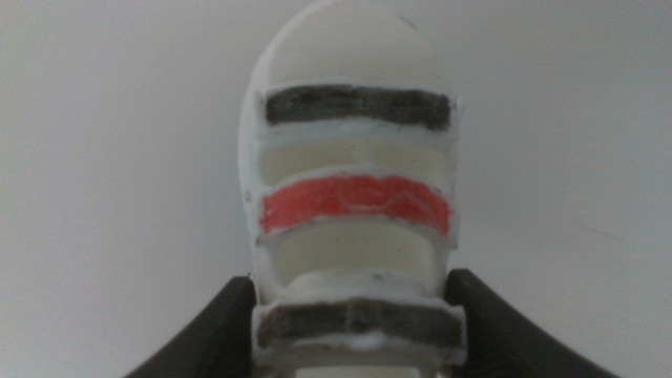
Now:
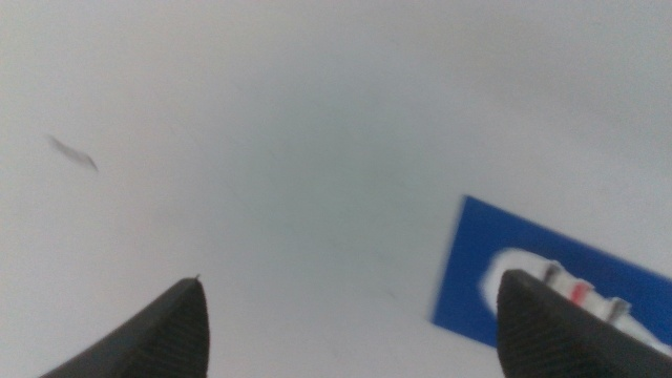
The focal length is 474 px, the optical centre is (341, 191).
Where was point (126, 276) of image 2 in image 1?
out of view
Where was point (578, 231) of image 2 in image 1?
out of view
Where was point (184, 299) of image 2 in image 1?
on the gripper
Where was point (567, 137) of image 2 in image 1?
out of view
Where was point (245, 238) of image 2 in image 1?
out of view
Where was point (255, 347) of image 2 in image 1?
out of view
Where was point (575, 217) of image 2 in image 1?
out of view
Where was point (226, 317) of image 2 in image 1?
out of view
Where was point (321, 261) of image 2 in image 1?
out of view
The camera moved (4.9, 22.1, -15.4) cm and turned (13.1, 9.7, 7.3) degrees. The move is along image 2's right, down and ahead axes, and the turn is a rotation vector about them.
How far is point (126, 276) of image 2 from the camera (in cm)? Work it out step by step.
In image 1: out of view, so can't triangulate
Depth by eye ≈ 32.1 cm
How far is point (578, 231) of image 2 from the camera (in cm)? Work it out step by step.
In image 1: out of view, so can't triangulate
Depth by eye ≈ 37.8 cm
